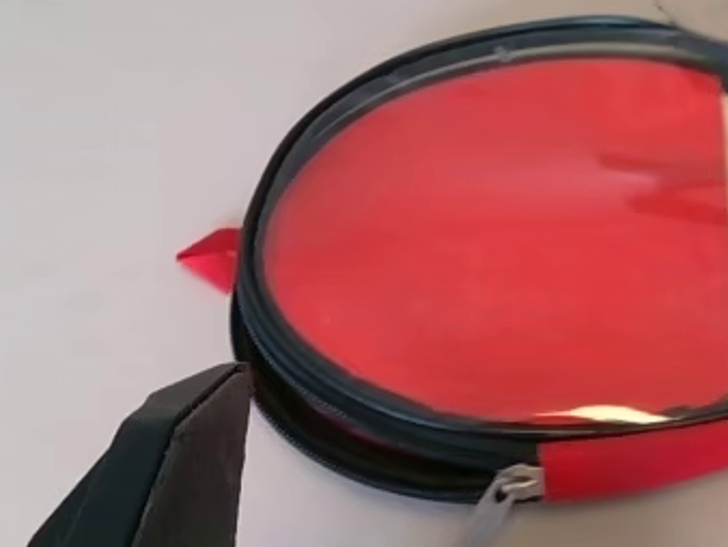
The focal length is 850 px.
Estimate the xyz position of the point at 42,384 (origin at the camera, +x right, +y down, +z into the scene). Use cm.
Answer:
(-10.1, 3.5, 27.5)

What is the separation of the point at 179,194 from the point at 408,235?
96mm

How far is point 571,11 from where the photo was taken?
337 millimetres

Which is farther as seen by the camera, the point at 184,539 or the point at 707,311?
the point at 707,311

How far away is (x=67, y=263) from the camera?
0.306 m

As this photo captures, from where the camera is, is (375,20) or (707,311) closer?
(707,311)

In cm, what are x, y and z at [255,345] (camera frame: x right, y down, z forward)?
(-3.1, 2.1, 24.7)

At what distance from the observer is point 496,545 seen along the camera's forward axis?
21.1cm

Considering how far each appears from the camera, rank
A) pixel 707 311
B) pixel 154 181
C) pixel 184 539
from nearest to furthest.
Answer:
1. pixel 184 539
2. pixel 707 311
3. pixel 154 181

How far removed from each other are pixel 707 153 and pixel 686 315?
0.196 feet

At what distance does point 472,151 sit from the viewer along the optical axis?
278 millimetres

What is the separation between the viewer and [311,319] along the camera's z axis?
0.250m

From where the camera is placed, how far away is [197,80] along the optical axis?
1.173 ft

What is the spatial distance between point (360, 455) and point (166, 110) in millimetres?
184

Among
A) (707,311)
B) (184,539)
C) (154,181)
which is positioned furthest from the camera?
(154,181)

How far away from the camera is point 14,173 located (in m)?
0.343

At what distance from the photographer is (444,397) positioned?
223 mm

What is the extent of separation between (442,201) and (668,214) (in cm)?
6.9

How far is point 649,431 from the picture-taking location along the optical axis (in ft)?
0.651

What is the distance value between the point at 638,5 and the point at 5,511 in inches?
11.18

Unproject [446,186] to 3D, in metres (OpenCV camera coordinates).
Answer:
(0.027, -0.027, 0.273)

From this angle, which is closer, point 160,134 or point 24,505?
point 24,505

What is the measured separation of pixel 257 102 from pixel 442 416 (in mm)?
174
